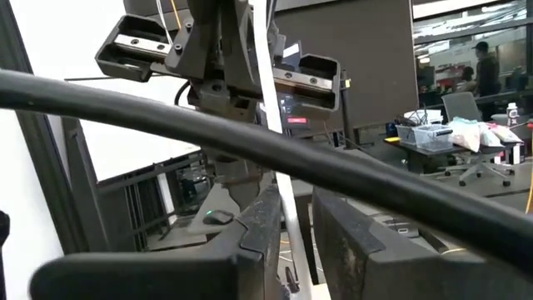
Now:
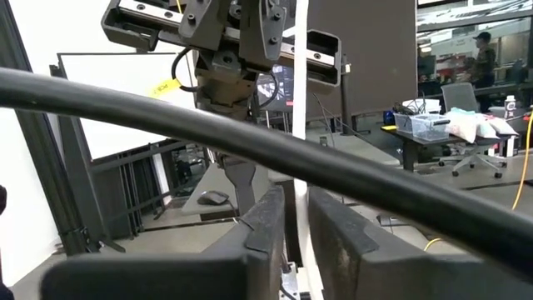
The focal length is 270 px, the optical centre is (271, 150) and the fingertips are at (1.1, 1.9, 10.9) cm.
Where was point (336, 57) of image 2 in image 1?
[334, 80]
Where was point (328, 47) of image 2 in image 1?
[325, 70]
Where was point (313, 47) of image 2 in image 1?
[308, 72]
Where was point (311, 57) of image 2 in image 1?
[306, 82]
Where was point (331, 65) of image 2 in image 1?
[328, 89]
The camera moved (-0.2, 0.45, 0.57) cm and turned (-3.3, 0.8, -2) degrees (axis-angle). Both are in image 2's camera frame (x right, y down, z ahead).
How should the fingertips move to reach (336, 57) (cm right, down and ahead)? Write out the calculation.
Same point in image 1: (334, 80)
Lens distortion: small
Without the rotation = (334, 80) rotated by (3.3, -0.8, 2) degrees = (334, 66)
Shift in y = 66 - 57 = 9 px, too small to triangulate
Depth by eye ~ 22.5 cm
Right of the camera = (x - centre x) * depth / focal length = (336 - 271) * 22.5 / 270 = 5.4 cm
Down from the camera = (y - centre y) * depth / focal length = (57 - 150) * 22.5 / 270 = -7.8 cm
Offset = (right, down, depth) - fingertips = (5.4, -7.8, 22.5) - (1.1, 1.9, 10.9) = (4.3, -9.7, 11.6) cm
Between the fingers? no
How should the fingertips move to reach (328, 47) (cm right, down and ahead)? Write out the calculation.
Same point in image 1: (325, 70)
Lens distortion: small
Without the rotation = (325, 70) rotated by (3.3, -0.8, 2) degrees = (325, 55)
Shift in y = 55 - 47 = 8 px, too small to triangulate
Depth by eye ~ 23.7 cm
Right of the camera = (x - centre x) * depth / focal length = (328 - 271) * 23.7 / 270 = 5.0 cm
Down from the camera = (y - centre y) * depth / focal length = (47 - 150) * 23.7 / 270 = -9.0 cm
Offset = (right, down, depth) - fingertips = (5.0, -9.0, 23.7) - (1.1, 1.9, 10.9) = (3.9, -10.9, 12.8) cm
Between the fingers? no
